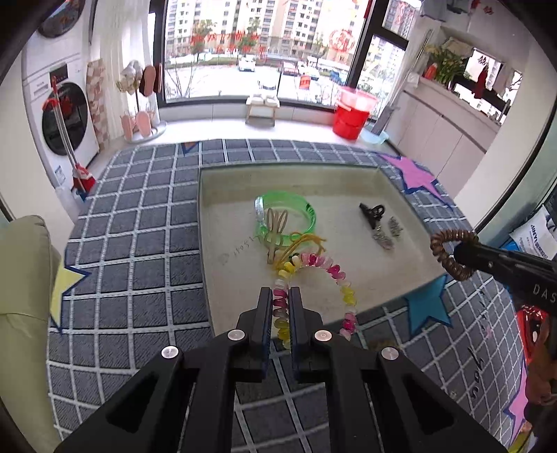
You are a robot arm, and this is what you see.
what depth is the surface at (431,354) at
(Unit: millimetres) 178mm
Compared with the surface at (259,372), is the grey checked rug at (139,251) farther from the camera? yes
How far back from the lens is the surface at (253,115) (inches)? 63.3in
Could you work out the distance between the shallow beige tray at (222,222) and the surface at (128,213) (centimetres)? 13.4cm
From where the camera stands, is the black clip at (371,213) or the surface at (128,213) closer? the surface at (128,213)
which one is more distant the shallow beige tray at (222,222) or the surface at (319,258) the shallow beige tray at (222,222)
